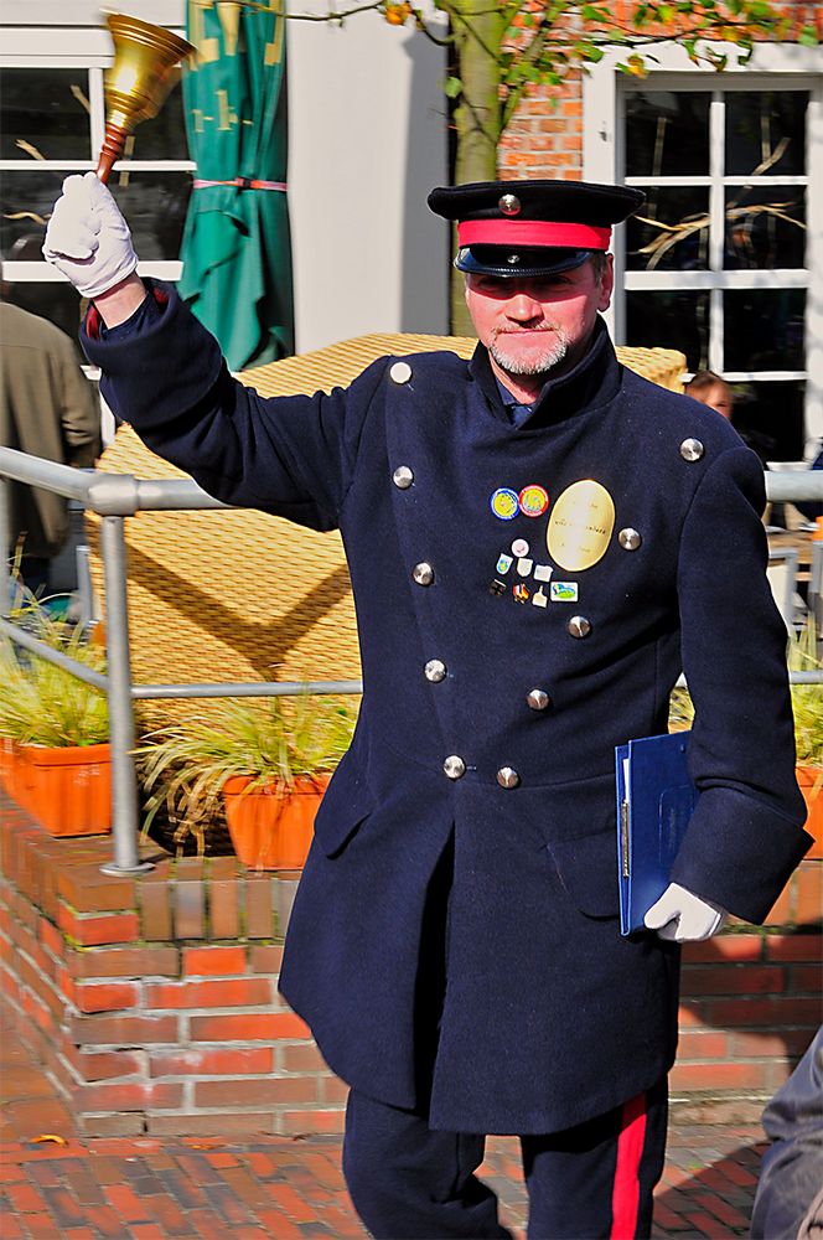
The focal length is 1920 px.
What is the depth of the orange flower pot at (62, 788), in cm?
424.2
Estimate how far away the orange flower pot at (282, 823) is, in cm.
401.6
